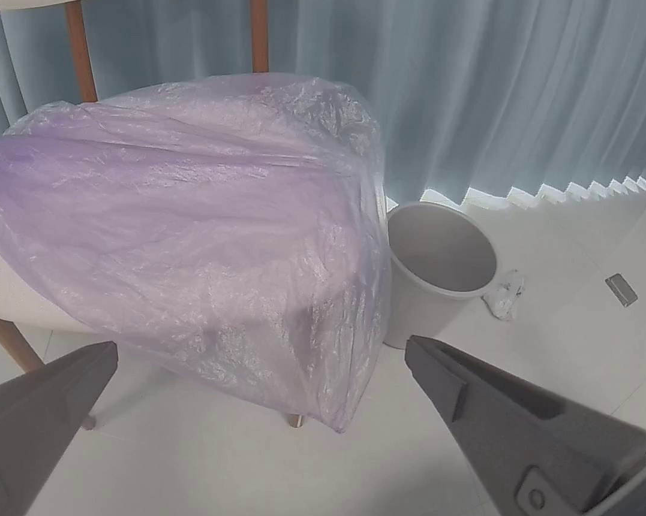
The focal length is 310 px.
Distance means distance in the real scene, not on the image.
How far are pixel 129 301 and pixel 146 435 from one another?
19.34 inches

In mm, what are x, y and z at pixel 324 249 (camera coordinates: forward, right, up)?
(230, 1, 6)

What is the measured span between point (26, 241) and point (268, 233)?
6.94 inches

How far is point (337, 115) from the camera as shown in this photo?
303mm

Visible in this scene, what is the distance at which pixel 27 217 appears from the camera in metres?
0.158

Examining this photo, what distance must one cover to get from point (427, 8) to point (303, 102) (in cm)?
55.3

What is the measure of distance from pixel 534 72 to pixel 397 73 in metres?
0.463

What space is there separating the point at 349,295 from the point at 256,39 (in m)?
0.442

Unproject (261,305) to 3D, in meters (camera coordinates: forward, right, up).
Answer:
(0.197, -0.038, -0.031)

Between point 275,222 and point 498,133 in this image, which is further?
point 498,133

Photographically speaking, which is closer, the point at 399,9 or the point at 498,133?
the point at 399,9

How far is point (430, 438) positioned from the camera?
572mm

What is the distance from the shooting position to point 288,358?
19.2cm

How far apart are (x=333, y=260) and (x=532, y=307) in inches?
32.79

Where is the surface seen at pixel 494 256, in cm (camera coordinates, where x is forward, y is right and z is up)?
(56.7, 32.1, -0.6)

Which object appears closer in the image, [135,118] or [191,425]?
[135,118]

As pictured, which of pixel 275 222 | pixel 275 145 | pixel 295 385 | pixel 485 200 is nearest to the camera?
pixel 295 385

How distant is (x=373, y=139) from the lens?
294 mm

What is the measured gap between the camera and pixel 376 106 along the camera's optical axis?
66.9cm

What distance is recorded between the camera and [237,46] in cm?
54.5

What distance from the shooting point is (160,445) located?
1.608 feet

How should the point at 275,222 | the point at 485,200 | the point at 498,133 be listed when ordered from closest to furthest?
the point at 275,222 < the point at 498,133 < the point at 485,200

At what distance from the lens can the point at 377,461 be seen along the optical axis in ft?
1.757
